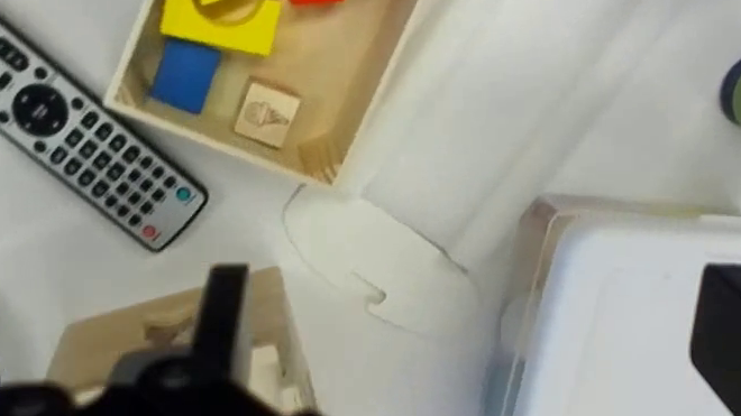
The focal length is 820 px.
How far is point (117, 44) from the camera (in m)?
0.47
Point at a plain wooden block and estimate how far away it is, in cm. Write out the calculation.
Position in the image: (271, 107)
Edges: (256, 140), (276, 89)
Apparent size = sqrt((276 - 256)^2 + (140 - 89)^2) = 55 px
True size ≈ 3.2 cm
Distance from the camera = focal length * true size / apparent size = 820 * 3.2 / 55 = 47.7 cm
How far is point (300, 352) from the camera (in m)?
0.49
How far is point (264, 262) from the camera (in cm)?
51.5
